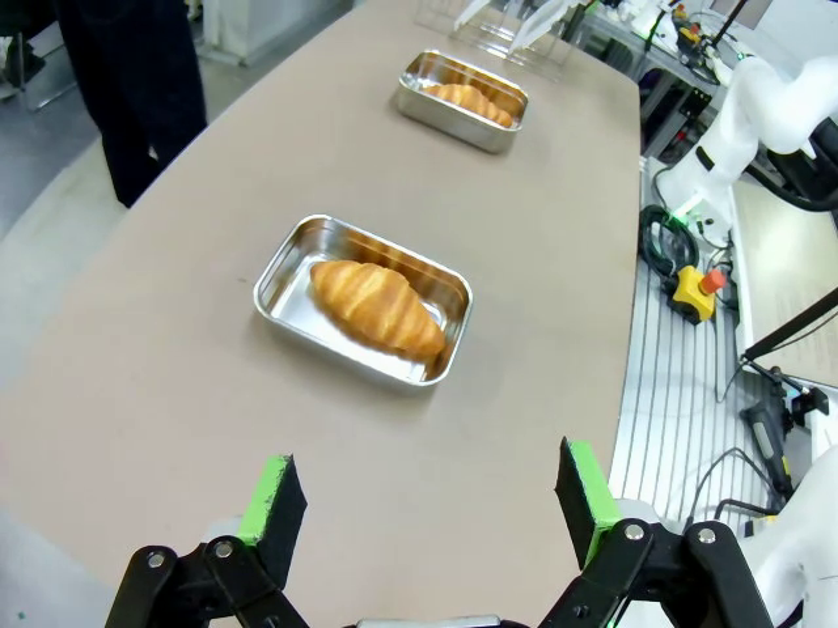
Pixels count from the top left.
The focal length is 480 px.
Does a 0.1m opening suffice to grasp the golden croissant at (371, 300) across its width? Yes
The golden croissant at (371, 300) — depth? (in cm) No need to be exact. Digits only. 44
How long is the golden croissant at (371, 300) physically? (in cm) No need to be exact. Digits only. 13
